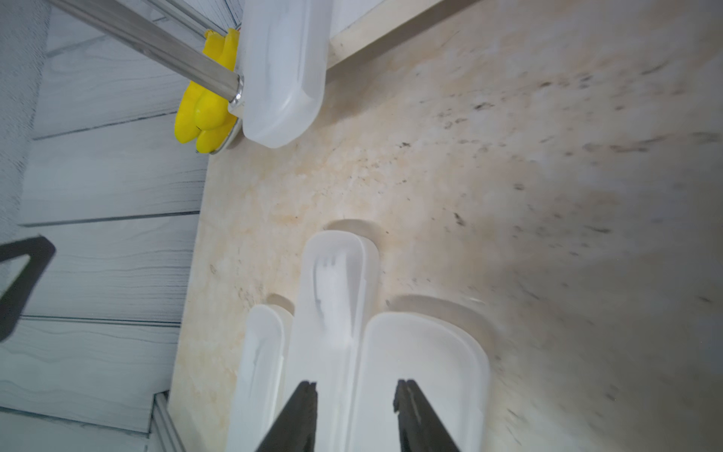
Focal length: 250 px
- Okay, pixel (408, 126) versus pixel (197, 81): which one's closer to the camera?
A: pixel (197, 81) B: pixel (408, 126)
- B: pixel (408, 126)
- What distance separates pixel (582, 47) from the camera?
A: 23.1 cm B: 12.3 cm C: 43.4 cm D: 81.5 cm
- B: 12.3 cm
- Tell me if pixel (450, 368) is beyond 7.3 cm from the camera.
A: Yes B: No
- A: Yes
